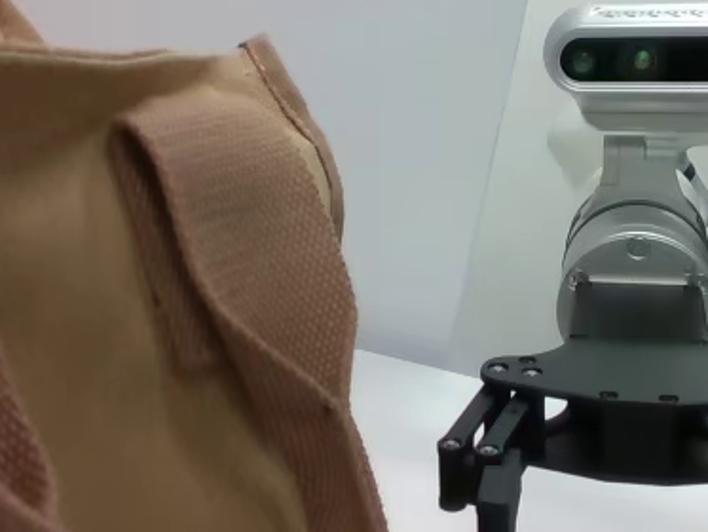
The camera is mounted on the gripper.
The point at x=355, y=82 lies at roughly 32.2 inches from the camera.
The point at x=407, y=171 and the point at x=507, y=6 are 5.5 inches apart.
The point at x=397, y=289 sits 33.9 inches from the camera.
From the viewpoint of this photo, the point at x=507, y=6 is 31.3 inches away.
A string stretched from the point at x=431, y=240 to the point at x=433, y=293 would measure 1.6 inches.
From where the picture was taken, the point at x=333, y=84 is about 32.3 inches away.
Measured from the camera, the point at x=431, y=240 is 33.5 inches away.
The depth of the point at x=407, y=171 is 32.9 inches.
